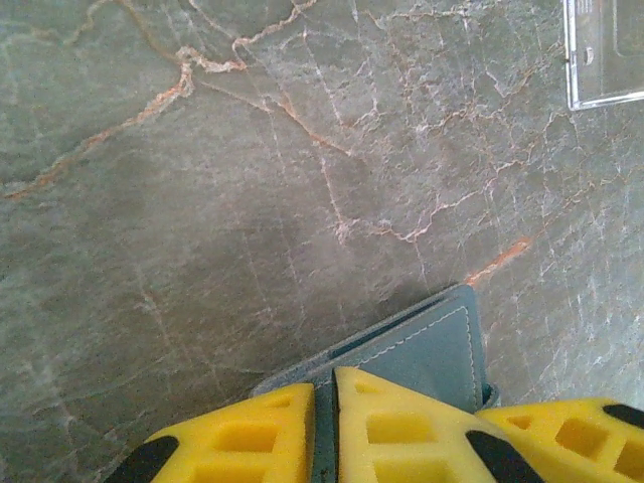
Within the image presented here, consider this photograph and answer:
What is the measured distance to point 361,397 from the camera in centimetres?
7.6

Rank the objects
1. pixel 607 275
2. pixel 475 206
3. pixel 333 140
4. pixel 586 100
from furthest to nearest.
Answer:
pixel 607 275, pixel 586 100, pixel 475 206, pixel 333 140

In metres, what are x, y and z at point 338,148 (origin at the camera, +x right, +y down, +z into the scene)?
(0.006, -0.024, 0.103)

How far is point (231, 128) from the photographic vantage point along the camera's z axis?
8.8cm

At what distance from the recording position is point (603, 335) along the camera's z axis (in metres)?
0.20

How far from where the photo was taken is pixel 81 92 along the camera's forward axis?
0.07 m

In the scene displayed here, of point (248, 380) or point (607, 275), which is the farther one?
point (607, 275)

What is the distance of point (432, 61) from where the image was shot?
0.12 metres

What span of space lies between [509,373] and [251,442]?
0.12 meters

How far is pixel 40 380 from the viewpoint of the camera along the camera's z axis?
0.245 feet

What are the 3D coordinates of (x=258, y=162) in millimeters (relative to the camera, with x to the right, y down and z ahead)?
(-14, -19, 92)

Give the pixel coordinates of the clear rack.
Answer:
(605, 50)

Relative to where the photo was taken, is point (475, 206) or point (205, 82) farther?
point (475, 206)

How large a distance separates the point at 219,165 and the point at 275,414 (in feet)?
0.17

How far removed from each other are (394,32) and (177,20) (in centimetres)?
5.8

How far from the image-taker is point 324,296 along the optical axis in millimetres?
106

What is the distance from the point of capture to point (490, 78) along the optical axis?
130mm

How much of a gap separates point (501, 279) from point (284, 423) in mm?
110
